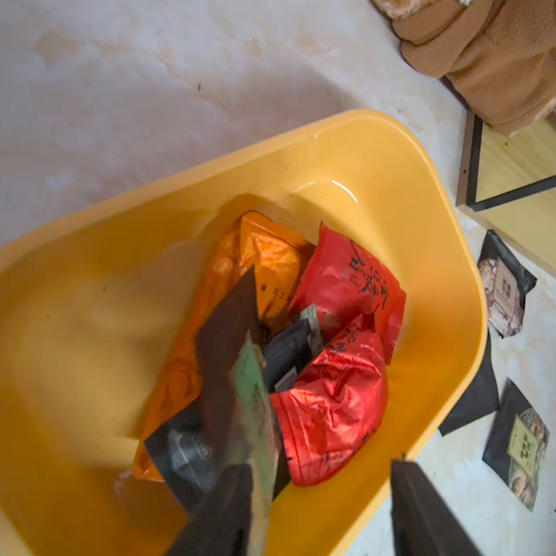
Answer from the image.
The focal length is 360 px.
[request] find the forward offset of the shallow yellow plastic tub near (56, 329) from the fingertips along the gripper's pointing direction
[reply] ~0.072m
[request] Estimate the left/right move needed to align the gripper with the shallow yellow plastic tub near (56, 329).
[reply] 0.119m left
